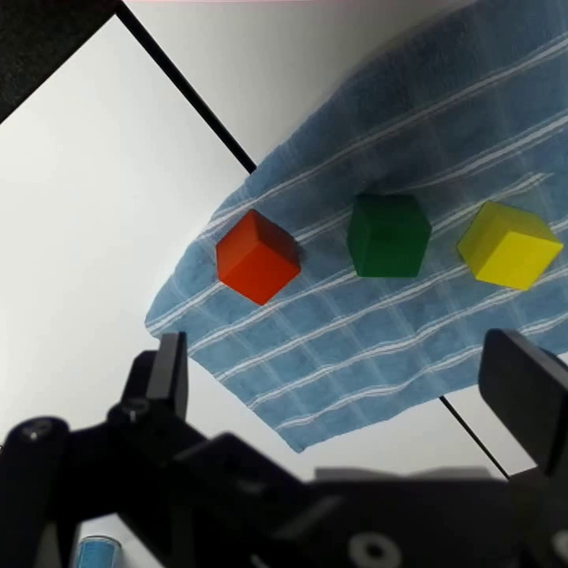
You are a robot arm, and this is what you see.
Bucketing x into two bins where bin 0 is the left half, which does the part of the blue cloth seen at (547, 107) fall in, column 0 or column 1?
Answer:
column 1
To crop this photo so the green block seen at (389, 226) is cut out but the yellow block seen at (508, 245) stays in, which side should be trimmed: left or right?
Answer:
left
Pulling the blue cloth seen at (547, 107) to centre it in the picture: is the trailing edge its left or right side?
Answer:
right
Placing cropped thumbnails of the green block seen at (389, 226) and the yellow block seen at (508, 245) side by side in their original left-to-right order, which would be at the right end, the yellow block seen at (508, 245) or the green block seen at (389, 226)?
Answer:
the yellow block
